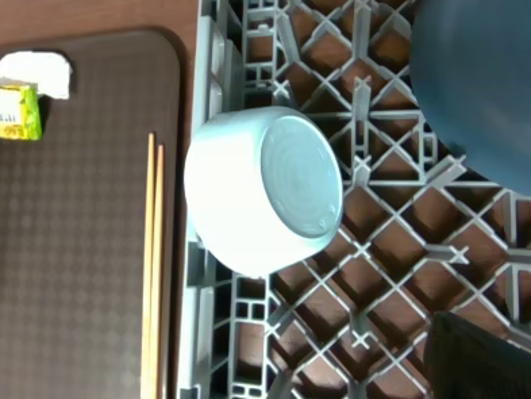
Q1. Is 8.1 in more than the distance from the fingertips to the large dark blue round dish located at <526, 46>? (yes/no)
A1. No

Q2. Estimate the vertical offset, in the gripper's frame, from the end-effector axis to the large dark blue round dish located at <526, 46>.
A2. Up 1.7 in

